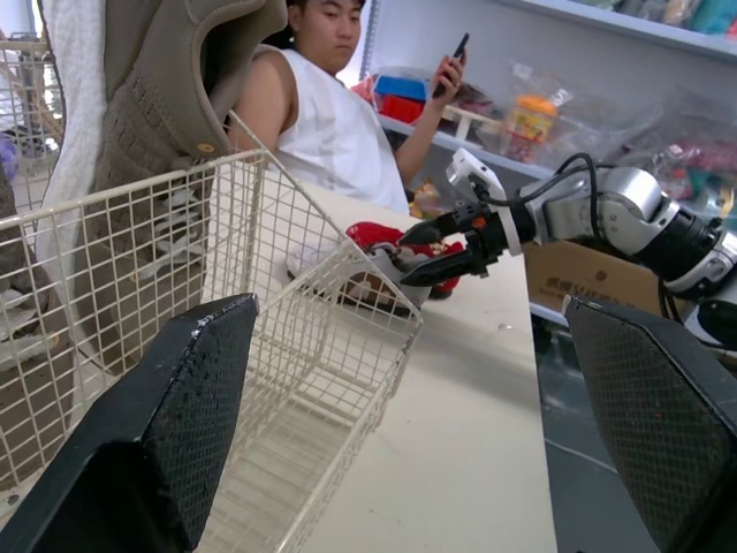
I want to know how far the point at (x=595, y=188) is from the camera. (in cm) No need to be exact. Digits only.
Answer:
40
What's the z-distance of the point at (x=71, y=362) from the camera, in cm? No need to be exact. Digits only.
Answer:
23
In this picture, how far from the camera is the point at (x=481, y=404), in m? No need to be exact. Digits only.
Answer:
0.41
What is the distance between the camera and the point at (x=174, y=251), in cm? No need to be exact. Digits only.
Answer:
27
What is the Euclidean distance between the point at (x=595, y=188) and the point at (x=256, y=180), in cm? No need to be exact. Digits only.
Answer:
29
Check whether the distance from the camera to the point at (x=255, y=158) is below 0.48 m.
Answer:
yes
